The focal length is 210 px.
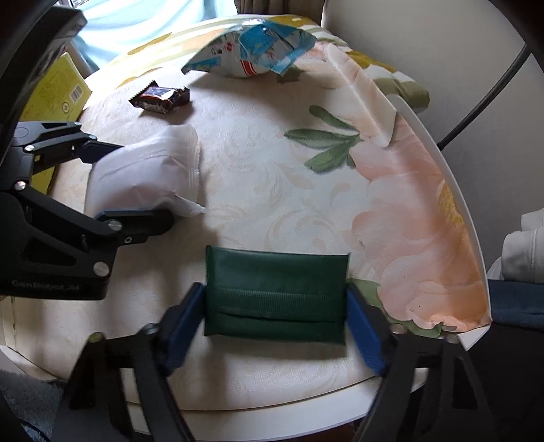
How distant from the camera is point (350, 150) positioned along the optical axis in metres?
0.146

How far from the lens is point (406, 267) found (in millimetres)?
120

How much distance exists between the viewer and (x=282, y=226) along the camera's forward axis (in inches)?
5.00

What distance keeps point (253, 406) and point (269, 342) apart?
1.77 inches

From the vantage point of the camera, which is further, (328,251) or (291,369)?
(328,251)

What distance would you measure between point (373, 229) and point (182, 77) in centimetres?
25.9

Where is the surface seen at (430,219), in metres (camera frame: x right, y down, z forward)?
(0.114, -0.009, 0.120)

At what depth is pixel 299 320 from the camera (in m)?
0.100

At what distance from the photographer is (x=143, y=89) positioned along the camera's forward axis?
0.152 meters

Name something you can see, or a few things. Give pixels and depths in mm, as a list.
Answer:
- dark green packet (275,296): 103 mm

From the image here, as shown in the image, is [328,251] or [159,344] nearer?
[159,344]

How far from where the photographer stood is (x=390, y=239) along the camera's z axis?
0.410 ft

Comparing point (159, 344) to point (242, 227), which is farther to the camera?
point (242, 227)

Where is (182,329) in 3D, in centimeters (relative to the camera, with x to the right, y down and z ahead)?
(-3.8, 4.1, 7.6)

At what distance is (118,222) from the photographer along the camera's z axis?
0.075 metres

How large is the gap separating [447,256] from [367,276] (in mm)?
67

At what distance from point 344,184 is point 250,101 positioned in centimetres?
11.3

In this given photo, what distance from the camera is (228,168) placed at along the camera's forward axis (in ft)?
0.458
